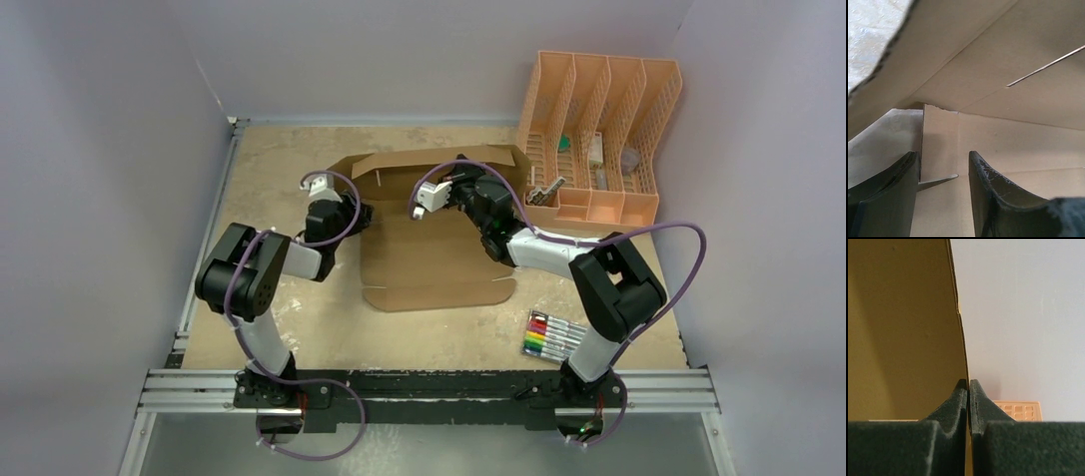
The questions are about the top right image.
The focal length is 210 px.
Distance the end effector must still advance to draw even with the flat cardboard at <1037, 59>? In centimeters, please.
Answer:
around 2.4 cm
The gripper must shift which way to line up with the flat cardboard at <1037, 59>, left or right?
Answer:
right
